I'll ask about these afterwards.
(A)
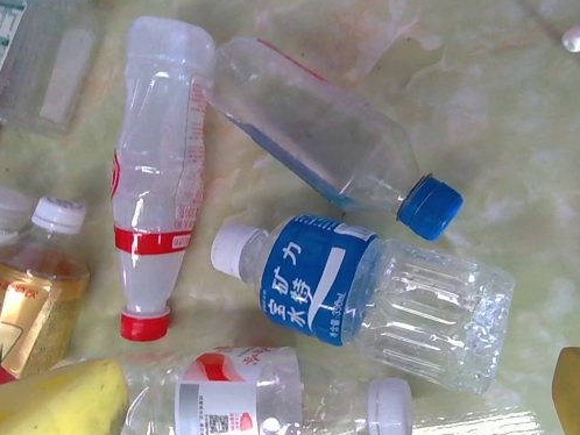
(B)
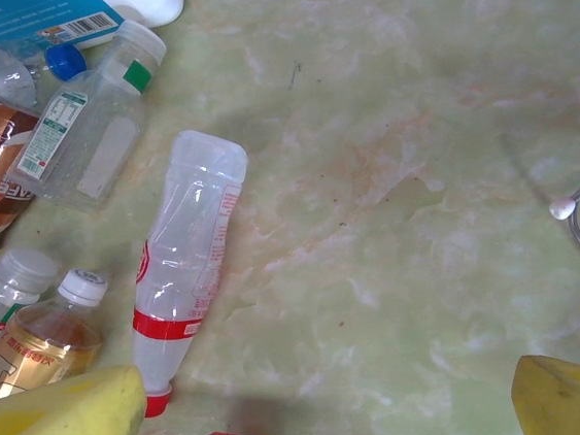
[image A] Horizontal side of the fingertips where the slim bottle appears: right
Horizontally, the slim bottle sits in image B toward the left.
